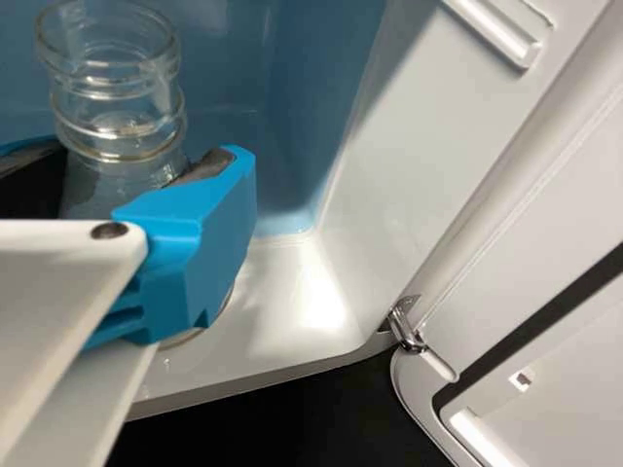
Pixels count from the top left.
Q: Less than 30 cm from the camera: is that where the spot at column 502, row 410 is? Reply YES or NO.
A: YES
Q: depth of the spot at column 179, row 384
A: Roughly 19.0 cm
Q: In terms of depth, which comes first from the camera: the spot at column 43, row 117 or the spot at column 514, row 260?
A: The spot at column 514, row 260
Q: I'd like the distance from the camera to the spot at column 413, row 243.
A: Roughly 16.6 cm
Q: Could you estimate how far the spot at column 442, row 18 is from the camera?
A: Roughly 13.6 cm
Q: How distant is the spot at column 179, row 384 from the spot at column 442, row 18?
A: Roughly 17.7 cm
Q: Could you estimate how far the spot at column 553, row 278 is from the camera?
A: Roughly 13.5 cm
